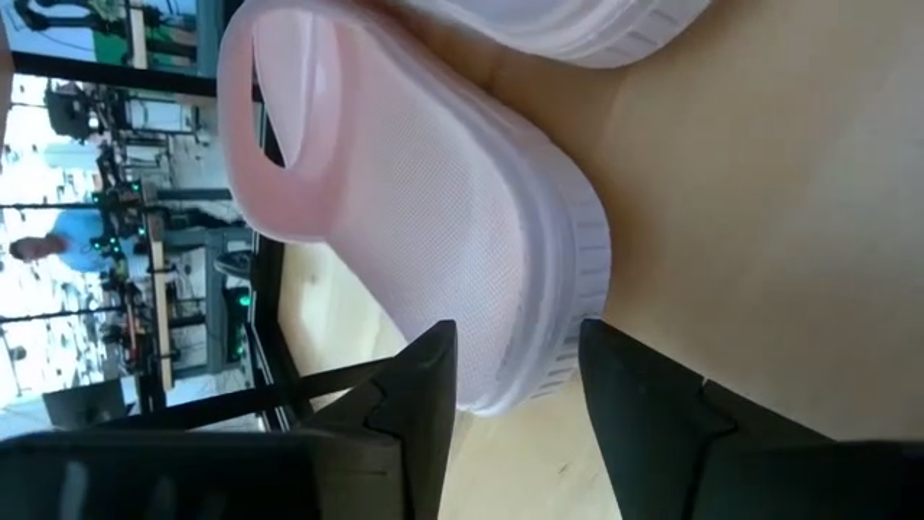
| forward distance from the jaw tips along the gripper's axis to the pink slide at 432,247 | 0.065 m |
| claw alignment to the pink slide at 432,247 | 0.023 m left, 0.003 m up |
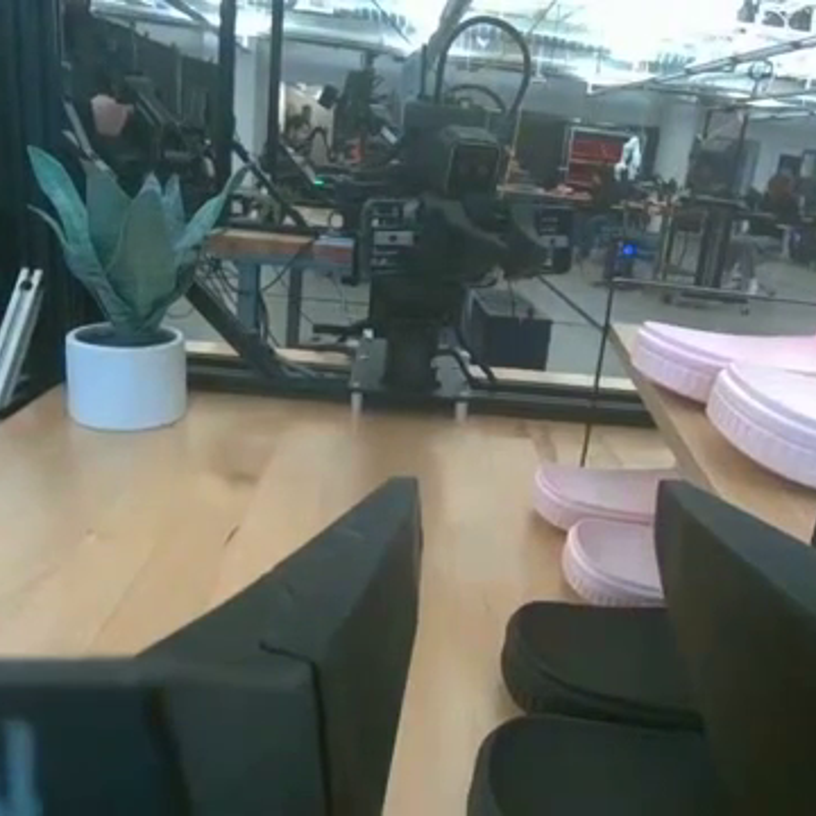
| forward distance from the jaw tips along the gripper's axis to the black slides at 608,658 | 0.208 m |
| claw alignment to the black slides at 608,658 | 0.063 m right, 0.193 m down |
